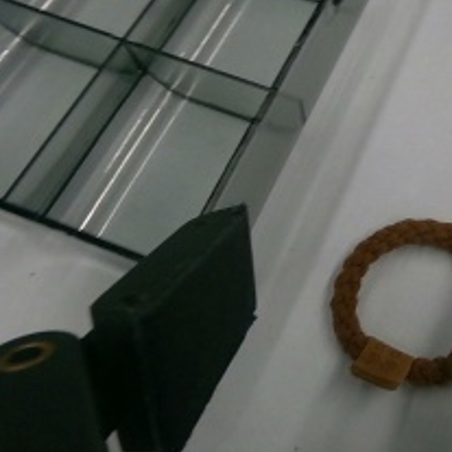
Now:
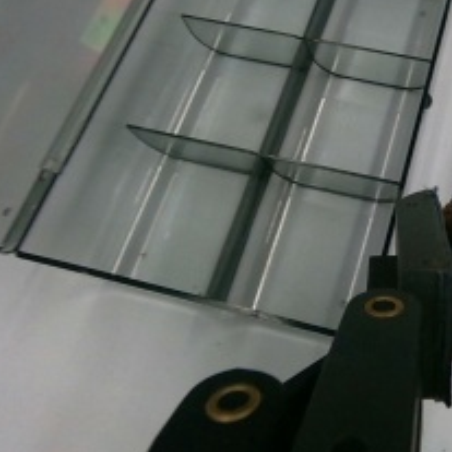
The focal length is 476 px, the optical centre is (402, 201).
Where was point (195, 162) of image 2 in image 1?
[60, 54]
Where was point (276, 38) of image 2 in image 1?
out of view
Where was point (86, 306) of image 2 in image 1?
out of view
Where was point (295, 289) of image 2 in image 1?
[144, 219]
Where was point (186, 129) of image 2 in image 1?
[55, 14]
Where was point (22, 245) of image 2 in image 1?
out of view
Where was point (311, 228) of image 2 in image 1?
[182, 148]
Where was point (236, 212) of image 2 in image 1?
[92, 117]
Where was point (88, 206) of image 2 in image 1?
out of view
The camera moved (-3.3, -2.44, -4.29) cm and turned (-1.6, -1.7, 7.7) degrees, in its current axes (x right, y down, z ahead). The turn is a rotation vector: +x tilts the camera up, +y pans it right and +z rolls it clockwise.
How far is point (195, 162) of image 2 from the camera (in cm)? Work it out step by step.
In image 1: (60, 54)
Lens distortion: small
Corrected for the turn = (60, 54) rotated by (1.6, 1.7, -7.7) degrees = (61, 88)
Disparity in x = 61 - 195 = -134 px
Pixels from centre = 61 - 402 = -341 px
Depth = (focal length * move right - pixels from centre * move ahead) / disparity = (476 * (-3.3) - (-341) * (-4.29)) / (-134) = (-1570.8 - 1462.89) / (-134) = -3033.69 / (-134) = 22.6 cm
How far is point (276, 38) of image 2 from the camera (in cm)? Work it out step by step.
In image 1: out of view, so can't triangulate
Depth by eye ≈ 21.6 cm
